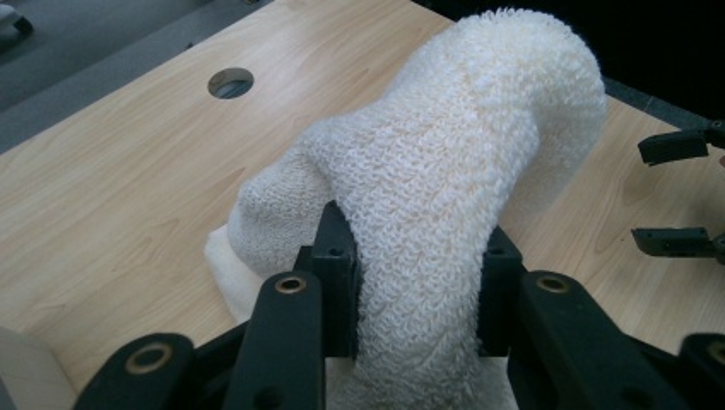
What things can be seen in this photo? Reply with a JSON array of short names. ["white towel", "wooden table", "black gripper fingers", "round hole in the table", "grey floor"]
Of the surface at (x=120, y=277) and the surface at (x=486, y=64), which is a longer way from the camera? surface at (x=120, y=277)
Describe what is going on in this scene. A black gripper is pinching a thick, cream-white cloth above a light wooden table. The table has a round hole in it, and the tips of another black gripper can be seen on the right.
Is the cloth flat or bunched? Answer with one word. Bunched
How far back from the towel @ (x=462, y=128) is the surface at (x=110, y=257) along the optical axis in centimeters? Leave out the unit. 20.8
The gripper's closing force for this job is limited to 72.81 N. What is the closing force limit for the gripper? The closing force limit is 72.81 N.
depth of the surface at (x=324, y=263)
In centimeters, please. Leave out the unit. 7.8
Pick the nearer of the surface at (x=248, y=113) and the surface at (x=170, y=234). surface at (x=170, y=234)
